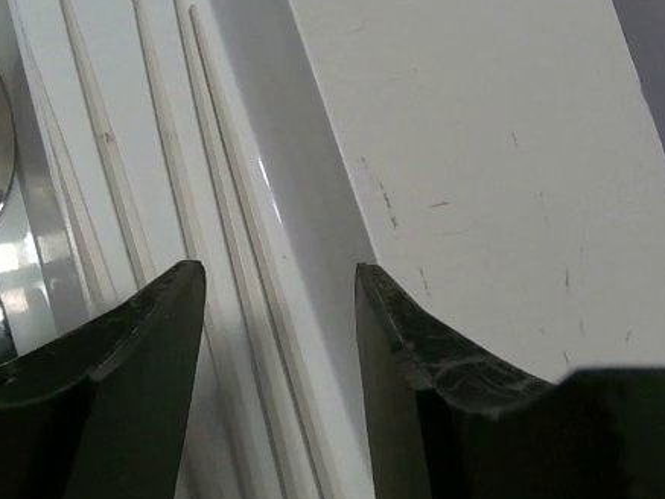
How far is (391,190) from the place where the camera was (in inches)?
10.08

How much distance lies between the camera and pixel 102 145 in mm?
177

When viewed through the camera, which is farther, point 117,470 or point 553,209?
point 553,209

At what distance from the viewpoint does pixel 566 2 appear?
383 millimetres

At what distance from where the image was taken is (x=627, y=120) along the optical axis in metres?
0.402

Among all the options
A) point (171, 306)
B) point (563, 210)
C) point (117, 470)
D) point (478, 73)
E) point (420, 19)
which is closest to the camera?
point (117, 470)

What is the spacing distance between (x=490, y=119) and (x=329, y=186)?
0.142m

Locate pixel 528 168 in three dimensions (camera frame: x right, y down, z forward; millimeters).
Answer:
(104, -44, 322)

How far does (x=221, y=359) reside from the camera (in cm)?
19.2

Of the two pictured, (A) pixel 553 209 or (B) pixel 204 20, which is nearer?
(B) pixel 204 20

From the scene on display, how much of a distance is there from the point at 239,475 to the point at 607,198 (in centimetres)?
28.2

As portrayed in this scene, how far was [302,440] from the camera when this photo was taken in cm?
20.6

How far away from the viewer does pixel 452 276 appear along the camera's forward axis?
0.887 feet

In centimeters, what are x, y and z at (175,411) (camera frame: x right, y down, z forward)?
(-2.9, 2.9, 11.0)

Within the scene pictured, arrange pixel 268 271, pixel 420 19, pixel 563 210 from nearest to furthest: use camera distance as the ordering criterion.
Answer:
pixel 268 271
pixel 420 19
pixel 563 210

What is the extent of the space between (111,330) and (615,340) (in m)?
0.314

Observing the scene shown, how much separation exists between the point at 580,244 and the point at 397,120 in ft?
0.464

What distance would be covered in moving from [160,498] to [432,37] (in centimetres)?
25.3

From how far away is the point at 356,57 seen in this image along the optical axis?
0.257 m

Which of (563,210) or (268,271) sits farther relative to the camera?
(563,210)

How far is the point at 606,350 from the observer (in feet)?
1.100

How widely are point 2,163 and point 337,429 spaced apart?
0.139 m

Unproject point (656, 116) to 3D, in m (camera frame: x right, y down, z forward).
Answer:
(0.262, -0.108, 0.490)
